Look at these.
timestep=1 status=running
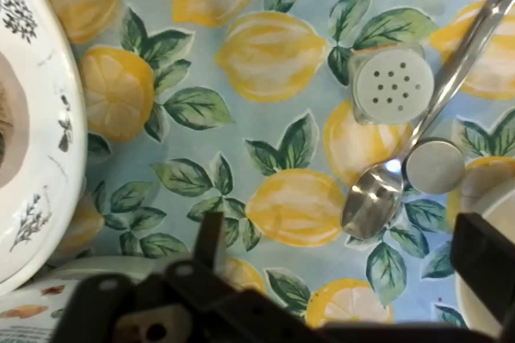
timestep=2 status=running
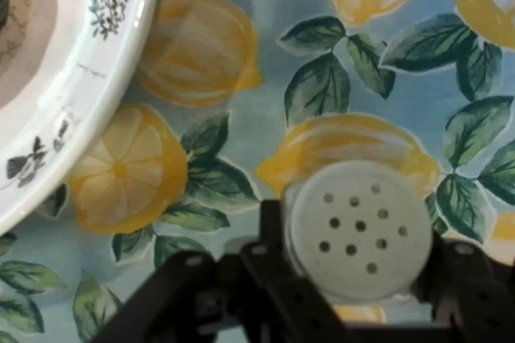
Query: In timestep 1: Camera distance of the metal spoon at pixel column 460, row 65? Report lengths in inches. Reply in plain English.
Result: 12 in, roughly.
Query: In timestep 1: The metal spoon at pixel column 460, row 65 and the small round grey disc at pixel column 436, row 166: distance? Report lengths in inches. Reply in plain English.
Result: Somewhere around 3 in.
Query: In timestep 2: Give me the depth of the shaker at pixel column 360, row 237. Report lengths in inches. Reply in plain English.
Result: I'd estimate 5 in.
